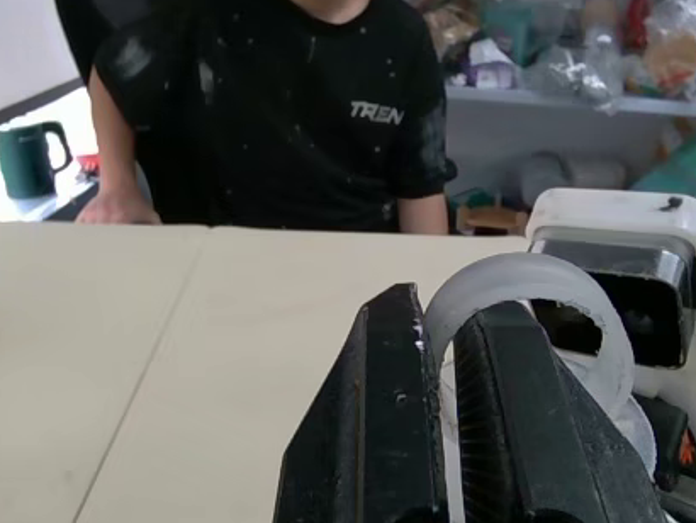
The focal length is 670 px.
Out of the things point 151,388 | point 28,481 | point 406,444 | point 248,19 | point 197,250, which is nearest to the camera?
point 406,444

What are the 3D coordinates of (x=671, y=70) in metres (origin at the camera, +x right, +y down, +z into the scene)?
(0.706, -0.418, 1.430)

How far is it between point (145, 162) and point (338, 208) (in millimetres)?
307

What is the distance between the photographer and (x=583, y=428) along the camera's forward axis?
0.067m

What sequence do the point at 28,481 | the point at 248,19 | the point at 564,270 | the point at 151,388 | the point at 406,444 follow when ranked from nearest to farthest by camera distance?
the point at 406,444
the point at 564,270
the point at 28,481
the point at 151,388
the point at 248,19

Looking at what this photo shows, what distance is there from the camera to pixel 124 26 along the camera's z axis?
98.5 cm

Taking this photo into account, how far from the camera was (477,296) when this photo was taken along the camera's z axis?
0.288 feet

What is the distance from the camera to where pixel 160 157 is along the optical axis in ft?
3.406

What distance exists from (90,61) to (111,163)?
19.3cm

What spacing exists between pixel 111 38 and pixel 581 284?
104.1 cm

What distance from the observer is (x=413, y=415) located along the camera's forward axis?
67 millimetres

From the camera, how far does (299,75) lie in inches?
37.57

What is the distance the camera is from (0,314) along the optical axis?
1.788 ft

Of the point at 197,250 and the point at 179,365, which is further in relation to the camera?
the point at 197,250

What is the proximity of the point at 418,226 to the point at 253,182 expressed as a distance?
27.2 cm

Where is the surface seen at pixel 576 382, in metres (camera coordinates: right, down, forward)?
(0.026, 0.014, 0.074)

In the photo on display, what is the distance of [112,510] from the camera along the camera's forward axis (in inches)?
14.84

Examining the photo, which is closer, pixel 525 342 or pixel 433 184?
pixel 525 342

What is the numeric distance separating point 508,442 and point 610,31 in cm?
164.4

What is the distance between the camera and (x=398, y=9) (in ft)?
3.273

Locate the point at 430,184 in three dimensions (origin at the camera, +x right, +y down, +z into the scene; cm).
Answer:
(13.2, -12.3, 107.1)

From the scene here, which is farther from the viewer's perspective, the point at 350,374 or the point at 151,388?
the point at 151,388

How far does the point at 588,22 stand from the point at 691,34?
0.230 m
